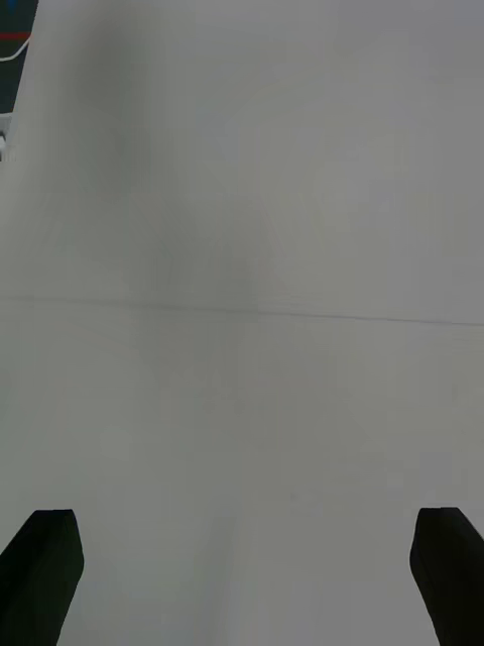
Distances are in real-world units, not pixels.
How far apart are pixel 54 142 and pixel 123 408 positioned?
231 millimetres

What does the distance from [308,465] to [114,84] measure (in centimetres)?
34.0

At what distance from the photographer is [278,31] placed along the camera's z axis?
1.054 ft

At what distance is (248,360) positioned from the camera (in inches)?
10.45

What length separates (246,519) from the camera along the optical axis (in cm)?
24.4

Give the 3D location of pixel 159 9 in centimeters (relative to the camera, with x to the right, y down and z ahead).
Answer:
(-6.8, -27.8, 34.6)

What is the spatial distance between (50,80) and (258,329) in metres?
0.294

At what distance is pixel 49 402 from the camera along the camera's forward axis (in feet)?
0.921

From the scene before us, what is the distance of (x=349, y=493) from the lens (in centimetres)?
23.9

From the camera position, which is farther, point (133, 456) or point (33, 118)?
point (33, 118)

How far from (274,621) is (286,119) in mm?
339

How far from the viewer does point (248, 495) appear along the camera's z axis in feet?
0.810

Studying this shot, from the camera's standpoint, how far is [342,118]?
29.5cm

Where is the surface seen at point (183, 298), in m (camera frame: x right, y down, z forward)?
(-0.038, -0.019, 0.282)

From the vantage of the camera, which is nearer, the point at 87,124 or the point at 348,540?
the point at 348,540

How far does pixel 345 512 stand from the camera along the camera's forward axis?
0.776 ft

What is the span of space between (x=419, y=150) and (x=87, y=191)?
9.96 inches

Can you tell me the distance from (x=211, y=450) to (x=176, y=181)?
0.200 meters

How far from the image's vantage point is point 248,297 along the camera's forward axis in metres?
0.275

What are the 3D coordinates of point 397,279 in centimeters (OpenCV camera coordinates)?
(10.7, -3.0, 26.2)

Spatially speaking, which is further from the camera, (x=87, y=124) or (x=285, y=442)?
(x=87, y=124)
